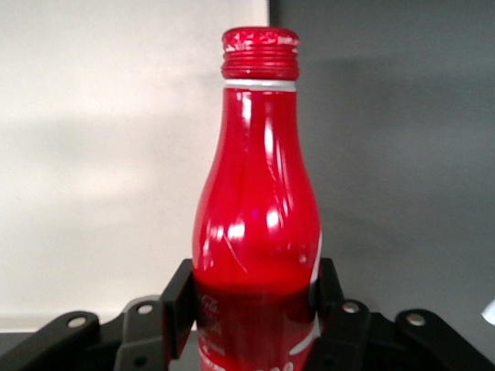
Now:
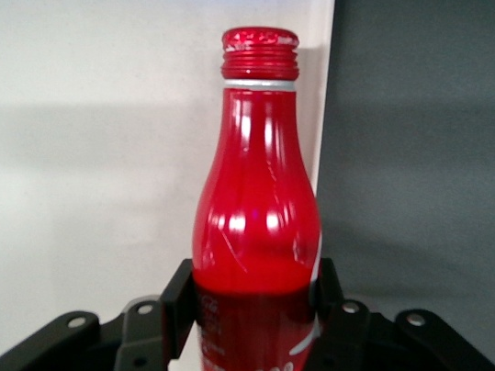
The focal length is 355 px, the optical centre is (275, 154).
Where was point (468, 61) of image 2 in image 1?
[379, 37]
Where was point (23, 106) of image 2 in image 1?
[44, 105]
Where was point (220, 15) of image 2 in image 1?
[187, 20]
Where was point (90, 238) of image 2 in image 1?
[107, 202]
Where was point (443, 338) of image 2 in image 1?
on the gripper
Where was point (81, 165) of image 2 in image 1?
[93, 146]
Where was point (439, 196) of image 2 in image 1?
[369, 143]
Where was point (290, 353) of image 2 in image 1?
moved
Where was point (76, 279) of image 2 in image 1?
[99, 235]
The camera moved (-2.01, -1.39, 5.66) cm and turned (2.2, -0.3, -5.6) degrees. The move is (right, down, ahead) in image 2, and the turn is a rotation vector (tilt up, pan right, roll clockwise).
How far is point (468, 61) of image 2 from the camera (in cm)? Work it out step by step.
In image 1: (379, 37)
Lens distortion: small
Corrected for the turn = (379, 37) rotated by (-2.2, 0.3, 5.6) degrees = (390, 62)
Parallax in x = 390 - 468 = -78 px
Pixels from centre = 390 - 275 = 115 px
Depth = (focal length · move right - pixels from centre · move ahead) / parallax = (355 · (-2.01) - 115 · 5.66) / (-78) = (-713.55 - 650.9) / (-78) = -1364.45 / (-78) = 17.5 cm
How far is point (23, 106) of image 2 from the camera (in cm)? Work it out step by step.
In image 1: (44, 105)
Lens distortion: small
Corrected for the turn = (44, 105) rotated by (-2.2, 0.3, 5.6) degrees = (53, 97)
Parallax in x = 53 - 23 = 30 px
Pixels from centre = 53 - 275 = -222 px
Depth = (focal length · move right - pixels from centre · move ahead) / parallax = (355 · (-2.01) - (-222) · 5.66) / 30 = (-713.55 - (-1256.52)) / 30 = 542.97 / 30 = 18.1 cm
